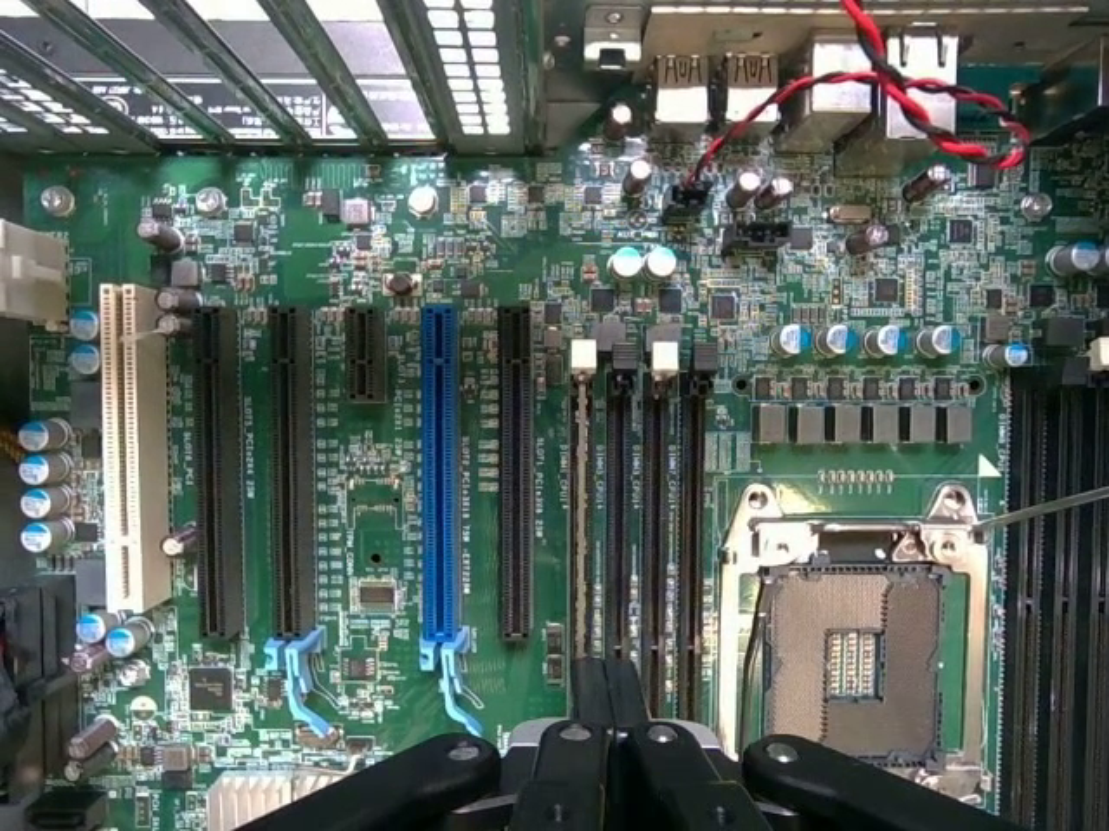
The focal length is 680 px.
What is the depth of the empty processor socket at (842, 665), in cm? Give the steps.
Physical size ≈ 4.8 cm
Edge pixels: (768, 665), (934, 665)
Size in pixels = 934 − 768 = 166 px
Distance from the camera = focal length × physical size ÷ size in pixels = 680 × 4.8 ÷ 166 = 19.7 cm
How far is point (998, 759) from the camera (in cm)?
19.6
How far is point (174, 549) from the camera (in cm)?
18.2
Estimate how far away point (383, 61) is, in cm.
18.9
